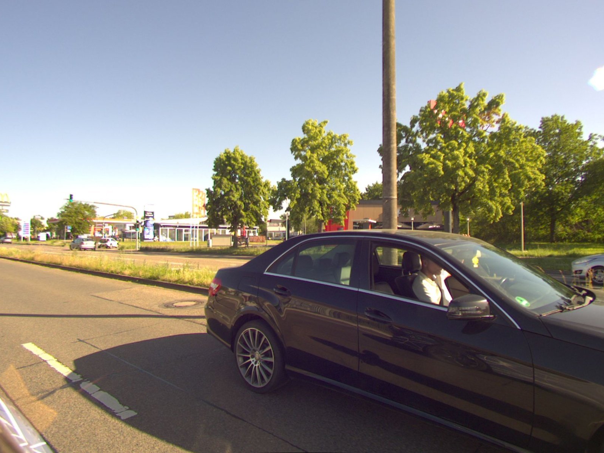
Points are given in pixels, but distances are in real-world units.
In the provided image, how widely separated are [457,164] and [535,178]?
14.2 ft

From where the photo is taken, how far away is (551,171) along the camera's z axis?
136 ft

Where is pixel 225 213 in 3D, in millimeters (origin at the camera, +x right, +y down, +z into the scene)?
(-8168, -1331, 40172)

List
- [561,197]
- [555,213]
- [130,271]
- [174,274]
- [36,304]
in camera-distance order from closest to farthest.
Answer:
[36,304], [174,274], [130,271], [561,197], [555,213]

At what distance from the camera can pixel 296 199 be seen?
3059cm

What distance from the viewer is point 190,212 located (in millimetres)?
58805

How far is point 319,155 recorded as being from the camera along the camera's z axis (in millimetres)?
31844

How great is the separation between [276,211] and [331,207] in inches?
187

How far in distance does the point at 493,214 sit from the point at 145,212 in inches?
2759

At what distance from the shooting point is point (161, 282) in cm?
1064

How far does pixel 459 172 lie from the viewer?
21.1 meters

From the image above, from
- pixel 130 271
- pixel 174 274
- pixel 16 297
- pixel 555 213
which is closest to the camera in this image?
pixel 16 297

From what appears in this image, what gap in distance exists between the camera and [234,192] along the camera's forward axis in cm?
4004

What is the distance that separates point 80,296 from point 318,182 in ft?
83.2

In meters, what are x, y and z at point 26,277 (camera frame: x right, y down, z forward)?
(-9.92, 1.78, 13.70)

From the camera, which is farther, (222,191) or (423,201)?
(222,191)

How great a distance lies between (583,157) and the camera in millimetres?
41709

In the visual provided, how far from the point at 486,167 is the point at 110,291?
2074cm

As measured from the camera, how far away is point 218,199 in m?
40.7

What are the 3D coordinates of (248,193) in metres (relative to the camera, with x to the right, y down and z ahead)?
(-6.14, -3.78, 43.59)

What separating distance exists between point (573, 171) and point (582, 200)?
8.79 meters

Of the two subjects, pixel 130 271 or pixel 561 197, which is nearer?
pixel 130 271

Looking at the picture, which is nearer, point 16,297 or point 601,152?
point 16,297
